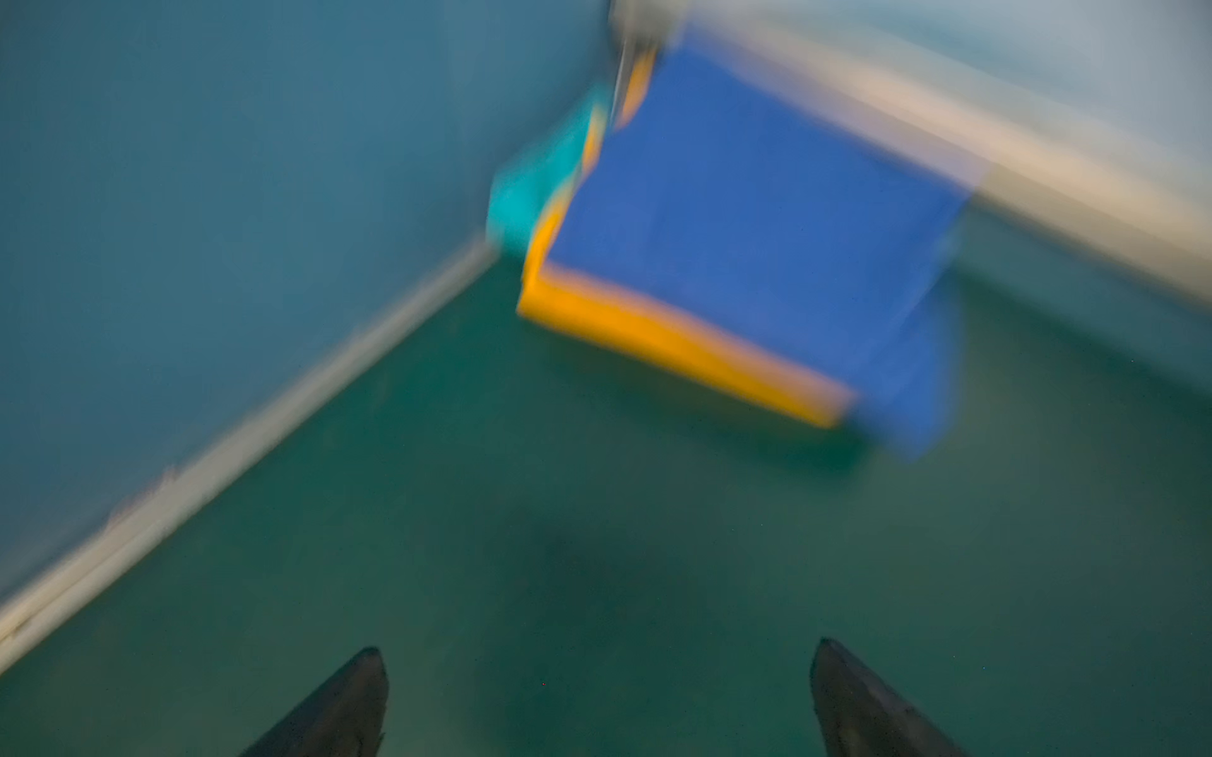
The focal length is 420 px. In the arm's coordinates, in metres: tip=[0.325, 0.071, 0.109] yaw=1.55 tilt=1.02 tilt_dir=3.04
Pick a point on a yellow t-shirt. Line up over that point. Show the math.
Yellow t-shirt: pixel (670, 341)
Where the gripper would land: (565, 646)
Offset right in the image ≈ 0.054 m
Offset up in the image ≈ 0.142 m
Image right, in the arm's axes = (cos(yaw), sin(yaw)) = (cos(1.55), sin(1.55)) = (0.021, 1.000)
Image up, in the arm's axes = (-sin(yaw), cos(yaw)) = (-1.000, 0.021)
Move = offset right * image right + offset up * image up = 0.054 * (0.021, 1.000) + 0.142 * (-1.000, 0.021) = (-0.141, 0.057) m
Goal = tip + move = (0.325, 0.071) + (-0.141, 0.057) = (0.184, 0.128) m
Length of the move = sqrt((-0.141)^2 + 0.057^2) = 0.152 m
Already lined up (within 0.02 m)? 0.152 >= 0.02, so no
